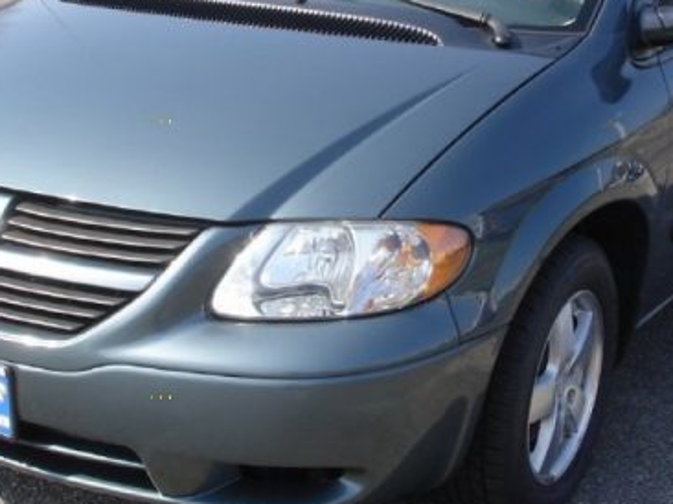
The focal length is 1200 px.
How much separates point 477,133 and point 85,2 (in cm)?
140

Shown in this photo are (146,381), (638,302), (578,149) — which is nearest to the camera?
(146,381)

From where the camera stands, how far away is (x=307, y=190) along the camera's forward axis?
8.16 feet

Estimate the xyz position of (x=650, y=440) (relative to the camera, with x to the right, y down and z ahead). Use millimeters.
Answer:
(937, 562, 3602)

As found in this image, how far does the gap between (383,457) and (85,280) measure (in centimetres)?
71

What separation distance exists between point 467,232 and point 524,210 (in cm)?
20

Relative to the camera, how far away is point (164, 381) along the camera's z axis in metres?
2.41

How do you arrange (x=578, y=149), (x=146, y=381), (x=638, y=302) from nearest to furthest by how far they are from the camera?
(x=146, y=381) → (x=578, y=149) → (x=638, y=302)

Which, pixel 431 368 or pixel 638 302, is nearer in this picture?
pixel 431 368

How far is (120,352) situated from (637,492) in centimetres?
159

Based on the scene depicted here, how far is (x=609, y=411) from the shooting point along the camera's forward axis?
3789 millimetres

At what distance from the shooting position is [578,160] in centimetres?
286

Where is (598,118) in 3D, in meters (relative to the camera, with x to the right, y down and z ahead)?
(0.65, -0.33, 2.97)

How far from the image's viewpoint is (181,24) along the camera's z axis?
3.19 metres

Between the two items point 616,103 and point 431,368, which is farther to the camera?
point 616,103

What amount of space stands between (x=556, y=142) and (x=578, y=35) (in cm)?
46

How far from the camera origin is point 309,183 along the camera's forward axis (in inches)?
98.5

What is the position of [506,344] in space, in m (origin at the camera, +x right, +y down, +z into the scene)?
(0.38, 0.21, 2.72)

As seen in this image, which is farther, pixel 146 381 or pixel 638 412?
pixel 638 412

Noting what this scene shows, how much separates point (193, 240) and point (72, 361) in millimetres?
347

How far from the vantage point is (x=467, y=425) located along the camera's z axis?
8.62 ft

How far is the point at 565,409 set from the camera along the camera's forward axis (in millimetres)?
3125

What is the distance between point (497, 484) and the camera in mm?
2823
